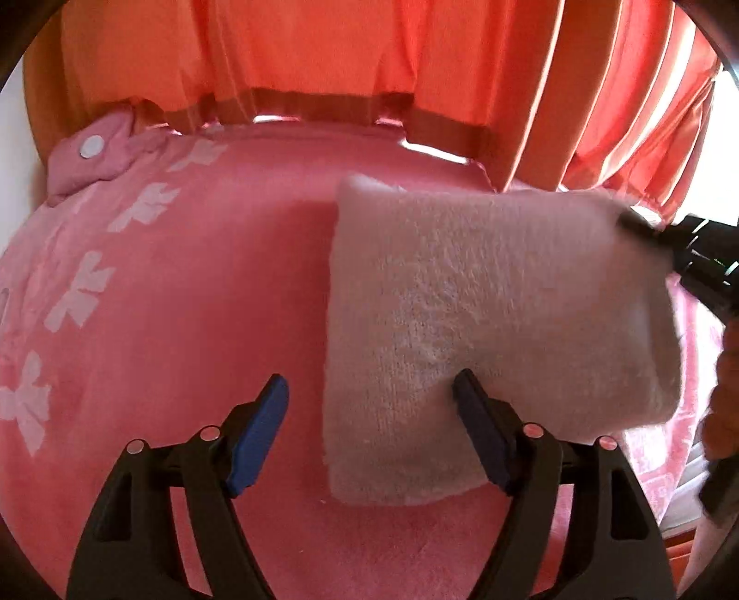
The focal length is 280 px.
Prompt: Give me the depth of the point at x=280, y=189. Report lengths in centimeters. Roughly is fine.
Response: The distance from the camera to the point at x=280, y=189 is 31 cm.

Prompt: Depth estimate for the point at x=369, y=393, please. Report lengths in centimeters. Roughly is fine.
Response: The estimated depth of the point at x=369, y=393 from the camera is 13 cm.

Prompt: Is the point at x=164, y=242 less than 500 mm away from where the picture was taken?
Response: yep

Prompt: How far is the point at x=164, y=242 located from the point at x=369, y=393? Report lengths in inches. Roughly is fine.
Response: distance from the point at x=164, y=242 to the point at x=369, y=393 is roughly 10 in

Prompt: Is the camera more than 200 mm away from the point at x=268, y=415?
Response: nope

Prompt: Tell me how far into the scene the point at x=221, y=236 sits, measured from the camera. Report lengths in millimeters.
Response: Seen from the camera, the point at x=221, y=236 lies at a depth of 253 mm.

